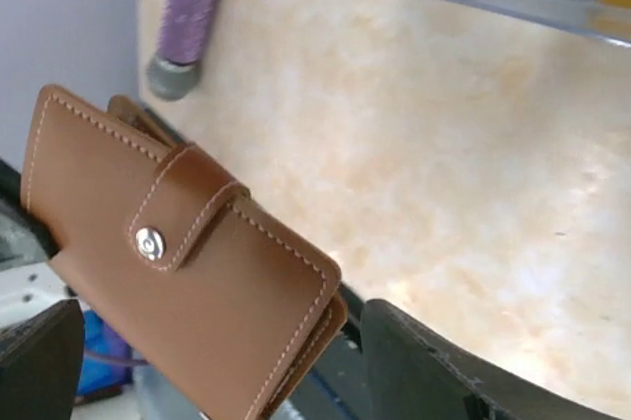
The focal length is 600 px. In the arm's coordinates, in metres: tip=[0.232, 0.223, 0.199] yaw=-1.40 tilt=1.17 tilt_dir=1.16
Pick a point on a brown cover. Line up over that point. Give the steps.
Brown cover: pixel (227, 308)
Spot straight below the gripper: (295, 292)
Error right in the image ≈ -0.017 m
Error up in the image ≈ -0.009 m
Image right, in the arm's axes = (cos(yaw), sin(yaw)) = (cos(-1.40), sin(-1.40)) = (0.170, -0.985)
Image up, in the arm's axes = (-sin(yaw), cos(yaw)) = (0.985, 0.170)
Move = error right × image right + error up × image up = -0.017 × (0.170, -0.985) + (-0.009) × (0.985, 0.170) = (-0.012, 0.015) m
New position = tip + move = (0.232, 0.223) + (-0.012, 0.015) = (0.220, 0.238) m
Distance to move = √((-0.012)² + 0.015²) = 0.019 m
Lined up to begin with (within 0.02 m)? 0.019 < 0.02, so yes
